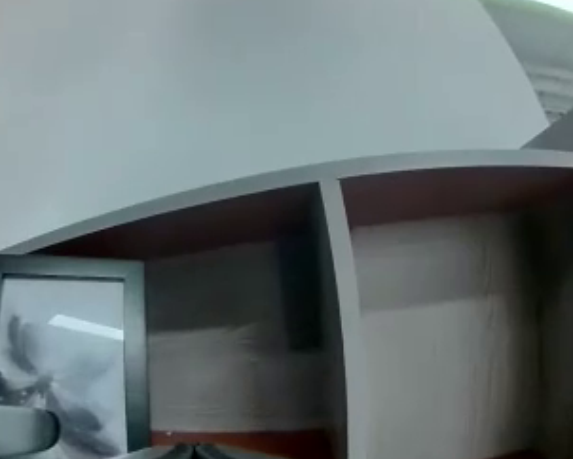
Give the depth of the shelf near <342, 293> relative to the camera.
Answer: Relative to the camera, the shelf near <342, 293> sits at a depth of 162 mm.
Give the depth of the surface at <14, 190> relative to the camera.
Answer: Relative to the camera, the surface at <14, 190> sits at a depth of 329 mm.
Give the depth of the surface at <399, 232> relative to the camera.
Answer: Relative to the camera, the surface at <399, 232> sits at a depth of 304 mm.
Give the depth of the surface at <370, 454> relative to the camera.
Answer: Relative to the camera, the surface at <370, 454> sits at a depth of 250 mm.
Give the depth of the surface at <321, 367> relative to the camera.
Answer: Relative to the camera, the surface at <321, 367> sits at a depth of 274 mm.
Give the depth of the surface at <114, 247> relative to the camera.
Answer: Relative to the camera, the surface at <114, 247> sits at a depth of 221 mm.
